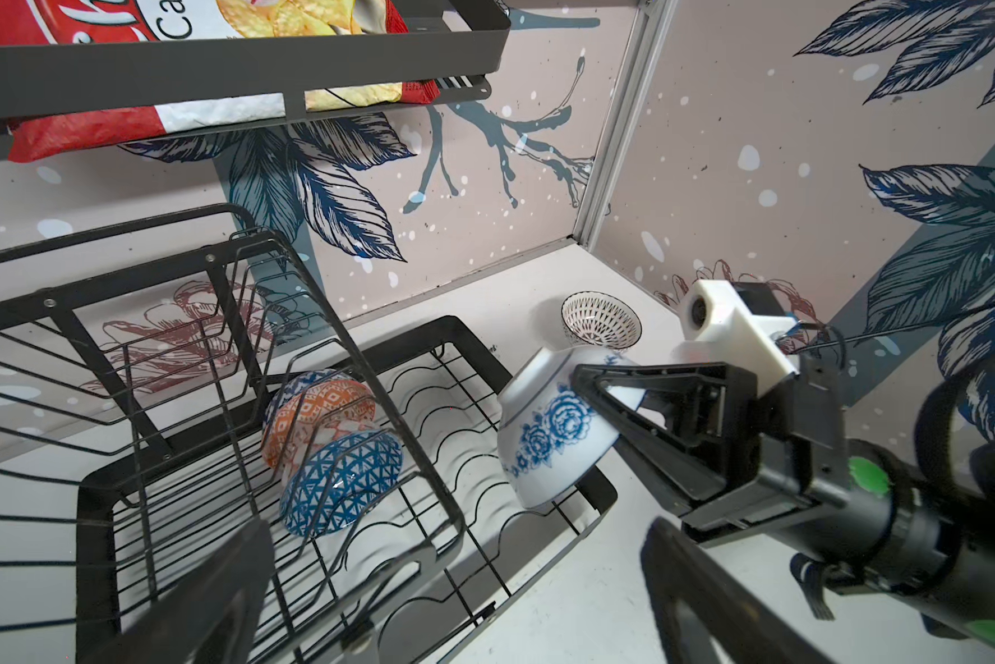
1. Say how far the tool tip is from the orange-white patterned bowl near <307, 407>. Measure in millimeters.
298mm
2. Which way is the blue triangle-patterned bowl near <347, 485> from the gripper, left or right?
left
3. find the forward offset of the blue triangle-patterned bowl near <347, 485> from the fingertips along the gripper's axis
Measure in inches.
8in
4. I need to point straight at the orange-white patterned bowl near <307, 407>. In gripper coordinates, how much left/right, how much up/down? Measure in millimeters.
135mm left; 141mm down
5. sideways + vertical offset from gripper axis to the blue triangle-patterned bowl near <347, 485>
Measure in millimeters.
98mm left; 204mm down
